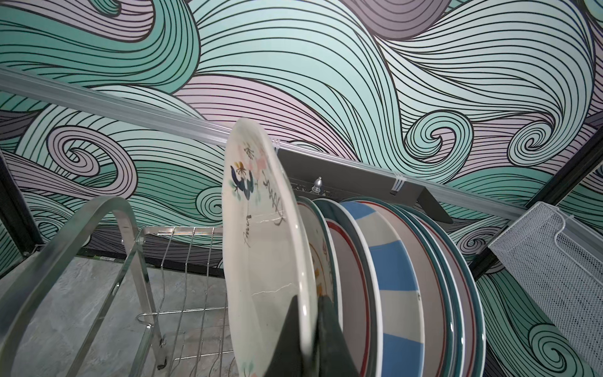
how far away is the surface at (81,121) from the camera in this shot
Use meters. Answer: 0.405 m
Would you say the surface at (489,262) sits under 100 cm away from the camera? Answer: yep
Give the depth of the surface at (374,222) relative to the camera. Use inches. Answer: 7.9 in
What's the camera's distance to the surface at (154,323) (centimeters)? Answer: 33.5 cm
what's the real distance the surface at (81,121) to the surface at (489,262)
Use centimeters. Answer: 102.8 cm
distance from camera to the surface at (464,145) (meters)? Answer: 0.458 m
